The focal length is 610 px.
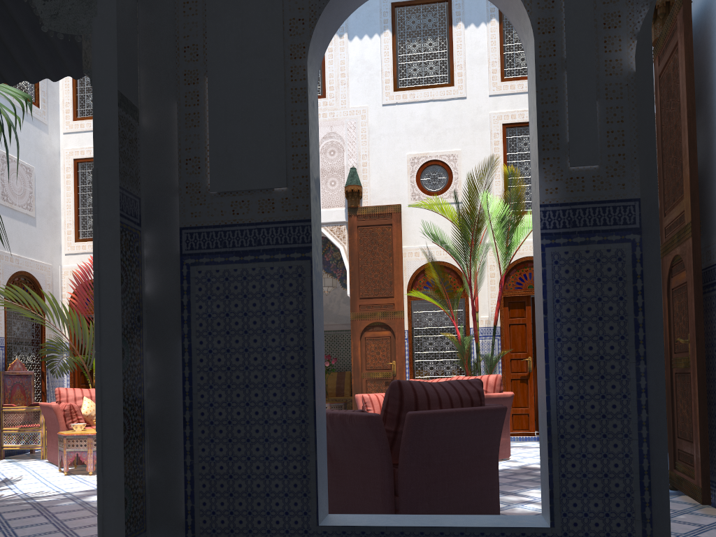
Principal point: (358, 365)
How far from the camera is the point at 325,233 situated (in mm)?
6658

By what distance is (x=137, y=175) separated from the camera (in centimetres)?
201

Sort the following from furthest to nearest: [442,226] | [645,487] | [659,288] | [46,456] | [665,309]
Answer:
[442,226] > [46,456] > [665,309] > [645,487] > [659,288]

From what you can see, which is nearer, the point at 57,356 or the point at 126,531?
the point at 126,531

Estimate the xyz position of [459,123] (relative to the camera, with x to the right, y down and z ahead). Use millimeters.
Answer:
(1077, -2561, 6485)

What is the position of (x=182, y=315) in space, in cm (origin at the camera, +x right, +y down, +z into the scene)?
(-57, -16, 200)

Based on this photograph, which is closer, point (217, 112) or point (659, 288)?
point (659, 288)

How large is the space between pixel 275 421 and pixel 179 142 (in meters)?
0.97

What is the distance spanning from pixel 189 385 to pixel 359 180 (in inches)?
199

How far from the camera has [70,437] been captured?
473 centimetres

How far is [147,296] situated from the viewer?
2031 millimetres

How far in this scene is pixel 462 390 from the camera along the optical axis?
108 inches

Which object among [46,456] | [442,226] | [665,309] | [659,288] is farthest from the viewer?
[442,226]

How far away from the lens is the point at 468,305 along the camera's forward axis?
21.1 feet

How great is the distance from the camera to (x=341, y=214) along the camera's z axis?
663 cm

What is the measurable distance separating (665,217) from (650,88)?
1.89m

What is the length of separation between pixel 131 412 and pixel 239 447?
355 millimetres

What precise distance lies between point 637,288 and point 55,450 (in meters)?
4.96

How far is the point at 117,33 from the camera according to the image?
6.27ft

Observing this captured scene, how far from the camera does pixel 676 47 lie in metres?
3.09

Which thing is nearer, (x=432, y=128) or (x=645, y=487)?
(x=645, y=487)

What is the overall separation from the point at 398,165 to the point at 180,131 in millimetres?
4867

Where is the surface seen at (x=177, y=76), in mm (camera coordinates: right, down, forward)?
(-593, -951, 2018)
